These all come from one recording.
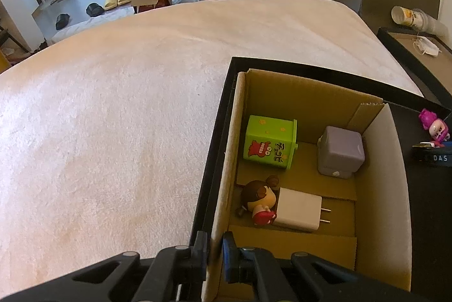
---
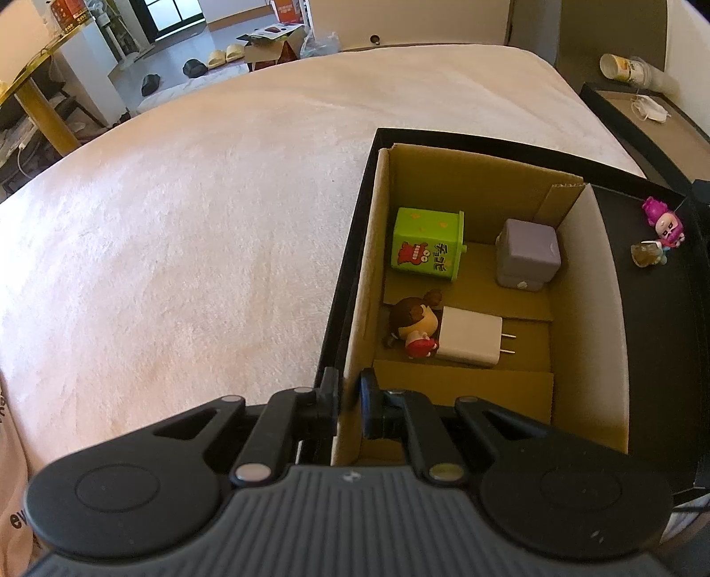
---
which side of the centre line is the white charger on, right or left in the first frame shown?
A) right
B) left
A
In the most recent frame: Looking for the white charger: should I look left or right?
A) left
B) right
B
